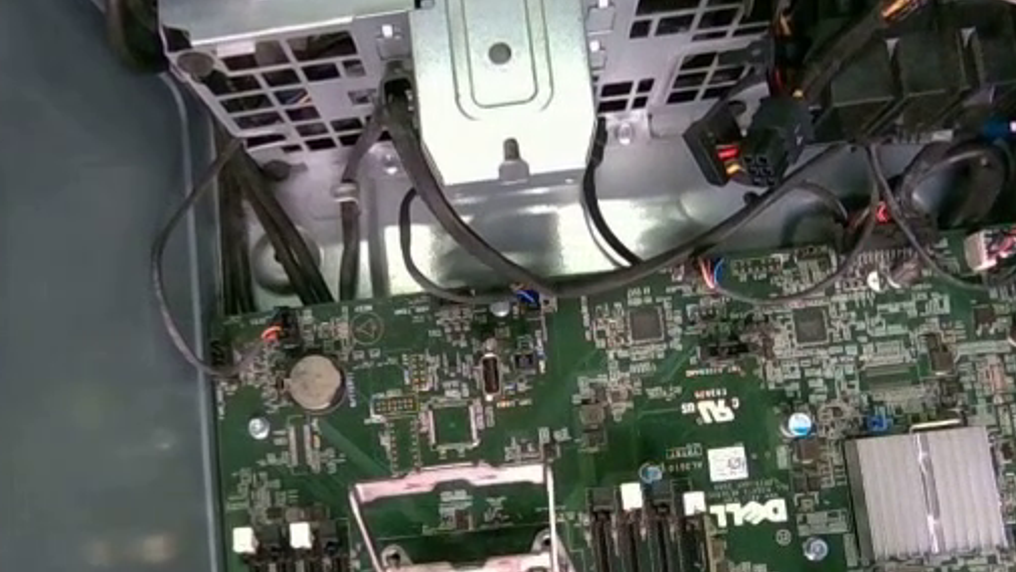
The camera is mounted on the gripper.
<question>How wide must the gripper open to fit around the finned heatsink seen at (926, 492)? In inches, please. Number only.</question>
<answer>1.8</answer>
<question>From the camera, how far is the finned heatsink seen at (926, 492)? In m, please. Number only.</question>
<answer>0.266</answer>
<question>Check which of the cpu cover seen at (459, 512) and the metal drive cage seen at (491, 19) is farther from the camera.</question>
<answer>cpu cover</answer>
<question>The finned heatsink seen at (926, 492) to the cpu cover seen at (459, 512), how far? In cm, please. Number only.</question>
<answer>15.9</answer>
